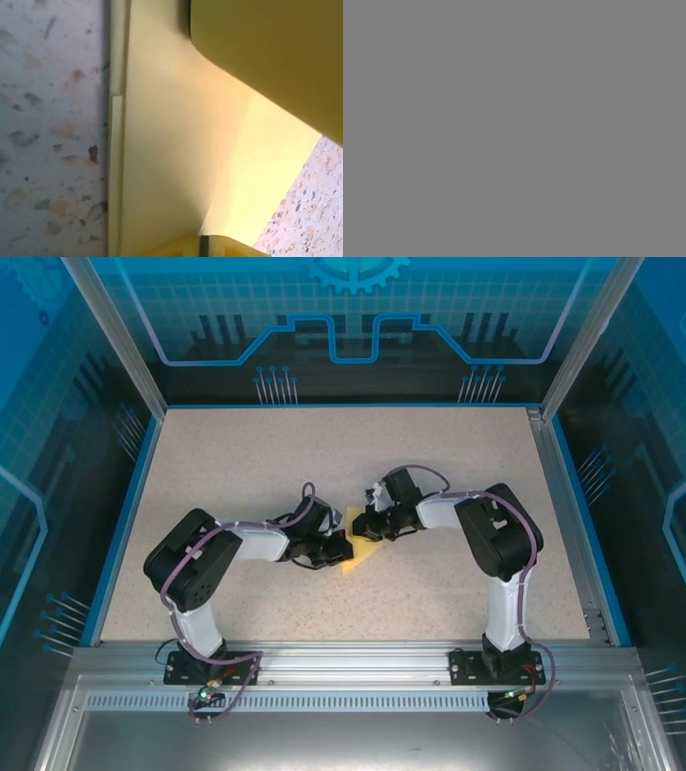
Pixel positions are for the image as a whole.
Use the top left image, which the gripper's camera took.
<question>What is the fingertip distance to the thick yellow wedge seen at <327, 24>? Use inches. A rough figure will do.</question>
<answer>approx 3 in</answer>
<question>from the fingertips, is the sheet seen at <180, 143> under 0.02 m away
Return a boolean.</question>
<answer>False</answer>
